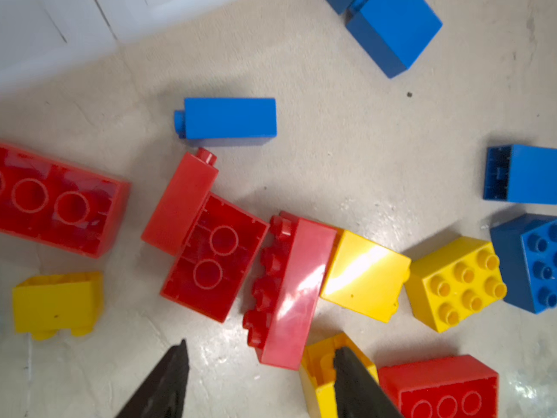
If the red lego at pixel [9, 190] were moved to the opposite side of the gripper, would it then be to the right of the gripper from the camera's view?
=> yes
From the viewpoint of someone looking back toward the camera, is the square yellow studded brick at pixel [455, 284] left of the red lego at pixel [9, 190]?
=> yes
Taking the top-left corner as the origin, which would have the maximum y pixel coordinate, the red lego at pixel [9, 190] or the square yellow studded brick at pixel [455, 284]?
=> the square yellow studded brick
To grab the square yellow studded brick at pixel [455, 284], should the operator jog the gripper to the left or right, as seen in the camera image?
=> right
